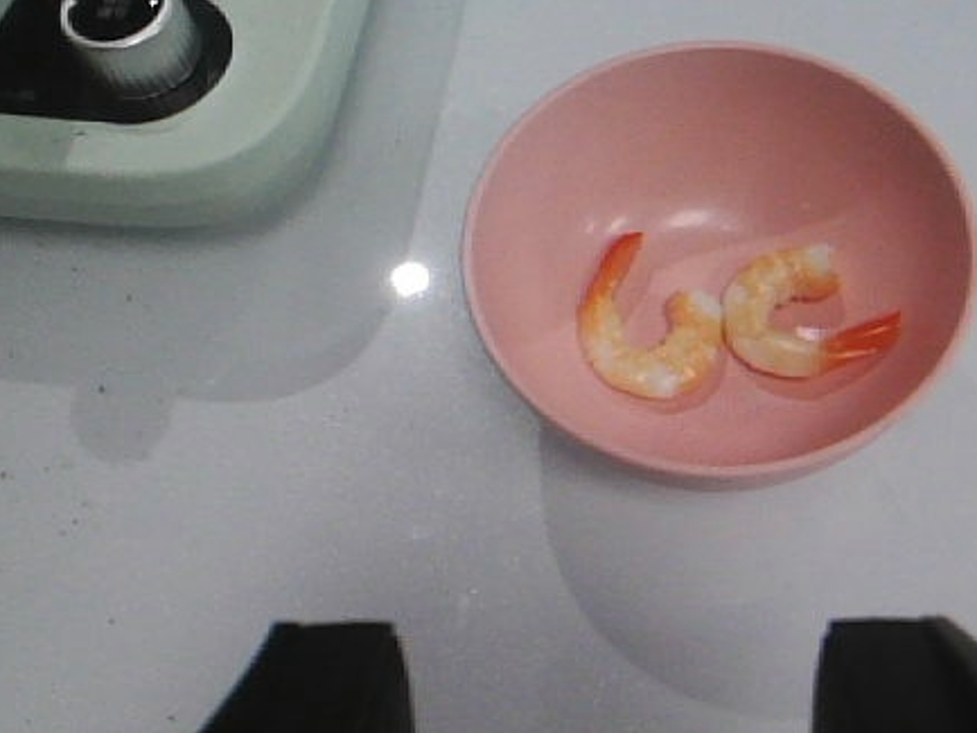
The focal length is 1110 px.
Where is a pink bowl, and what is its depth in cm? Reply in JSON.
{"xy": [725, 149], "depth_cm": 34.1}
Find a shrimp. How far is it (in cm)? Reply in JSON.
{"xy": [671, 368], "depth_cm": 33.0}
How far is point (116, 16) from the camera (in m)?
0.307
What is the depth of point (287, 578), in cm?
32.0
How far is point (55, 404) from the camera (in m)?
0.346
